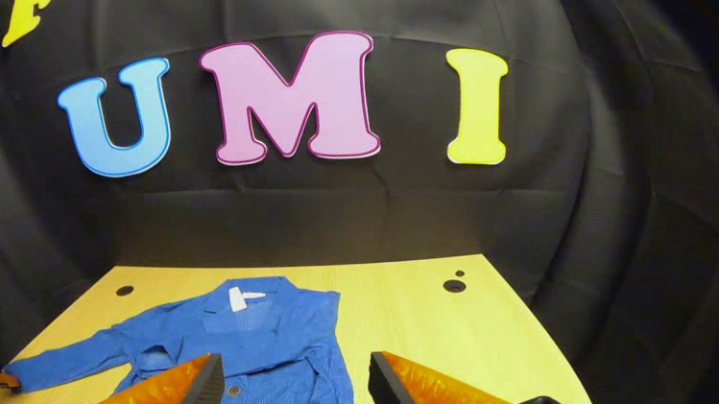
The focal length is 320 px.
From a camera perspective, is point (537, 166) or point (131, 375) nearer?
point (131, 375)

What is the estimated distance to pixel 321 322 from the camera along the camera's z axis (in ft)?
1.79

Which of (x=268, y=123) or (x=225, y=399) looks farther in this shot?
(x=268, y=123)

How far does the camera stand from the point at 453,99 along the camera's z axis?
634 millimetres

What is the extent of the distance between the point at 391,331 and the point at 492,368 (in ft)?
0.72

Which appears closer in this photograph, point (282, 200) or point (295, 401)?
point (295, 401)

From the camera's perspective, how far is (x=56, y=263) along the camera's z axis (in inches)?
23.47

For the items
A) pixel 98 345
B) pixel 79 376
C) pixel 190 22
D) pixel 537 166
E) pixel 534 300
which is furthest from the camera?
pixel 534 300

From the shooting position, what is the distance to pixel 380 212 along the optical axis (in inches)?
28.93

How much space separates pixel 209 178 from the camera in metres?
0.64

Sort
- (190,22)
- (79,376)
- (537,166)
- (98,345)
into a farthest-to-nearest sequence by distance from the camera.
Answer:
(537,166) > (190,22) > (98,345) > (79,376)

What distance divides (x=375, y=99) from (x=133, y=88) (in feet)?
1.77

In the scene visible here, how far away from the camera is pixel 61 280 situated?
0.60 m

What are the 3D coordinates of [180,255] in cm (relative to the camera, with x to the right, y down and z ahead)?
(-48.7, 16.5, 72.7)

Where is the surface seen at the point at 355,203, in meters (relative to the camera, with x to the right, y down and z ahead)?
(-0.008, 0.005, 0.715)

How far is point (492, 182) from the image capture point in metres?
0.73

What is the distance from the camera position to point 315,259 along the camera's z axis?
0.77m

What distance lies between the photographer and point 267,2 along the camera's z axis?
0.49 meters

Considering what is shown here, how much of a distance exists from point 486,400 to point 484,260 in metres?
0.79

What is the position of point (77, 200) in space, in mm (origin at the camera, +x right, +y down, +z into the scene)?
(-763, -29, 578)

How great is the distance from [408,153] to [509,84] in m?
0.34

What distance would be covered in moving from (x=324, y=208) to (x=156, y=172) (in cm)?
41.9

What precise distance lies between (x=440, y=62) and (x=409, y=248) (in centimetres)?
52.0
